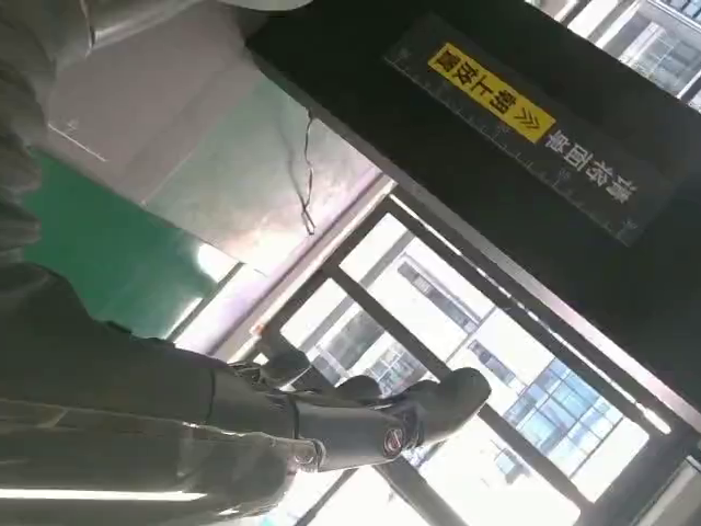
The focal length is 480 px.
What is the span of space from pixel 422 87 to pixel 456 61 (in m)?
0.029

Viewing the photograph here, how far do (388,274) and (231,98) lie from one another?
2.546 metres

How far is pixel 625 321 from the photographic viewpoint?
0.267 meters

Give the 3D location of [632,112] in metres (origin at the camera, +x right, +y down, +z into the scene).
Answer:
(0.177, -0.094, 0.289)

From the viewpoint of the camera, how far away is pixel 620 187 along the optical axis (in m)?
0.282

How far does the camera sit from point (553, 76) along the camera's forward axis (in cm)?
30.4

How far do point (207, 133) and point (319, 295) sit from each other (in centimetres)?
254.8

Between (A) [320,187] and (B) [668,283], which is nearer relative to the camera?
(B) [668,283]

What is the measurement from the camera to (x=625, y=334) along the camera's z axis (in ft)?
0.872

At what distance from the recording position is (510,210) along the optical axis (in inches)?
11.50

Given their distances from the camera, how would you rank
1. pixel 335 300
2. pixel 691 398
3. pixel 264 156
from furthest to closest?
pixel 335 300
pixel 264 156
pixel 691 398

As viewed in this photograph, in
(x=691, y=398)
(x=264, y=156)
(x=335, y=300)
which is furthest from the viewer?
(x=335, y=300)

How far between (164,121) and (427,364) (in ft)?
8.381

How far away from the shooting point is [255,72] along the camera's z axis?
15.58 inches

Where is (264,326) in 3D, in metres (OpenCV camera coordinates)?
(-0.512, 0.378, 2.856)

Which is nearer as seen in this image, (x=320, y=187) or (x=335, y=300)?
(x=320, y=187)

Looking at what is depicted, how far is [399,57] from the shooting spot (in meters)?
0.329

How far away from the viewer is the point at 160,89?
0.333 m

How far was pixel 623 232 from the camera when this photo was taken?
276 millimetres

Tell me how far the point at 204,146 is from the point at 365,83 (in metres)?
0.166

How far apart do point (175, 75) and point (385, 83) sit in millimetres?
146

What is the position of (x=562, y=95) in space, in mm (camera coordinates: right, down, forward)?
(137, -108, 300)

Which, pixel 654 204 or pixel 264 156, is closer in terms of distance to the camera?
pixel 654 204
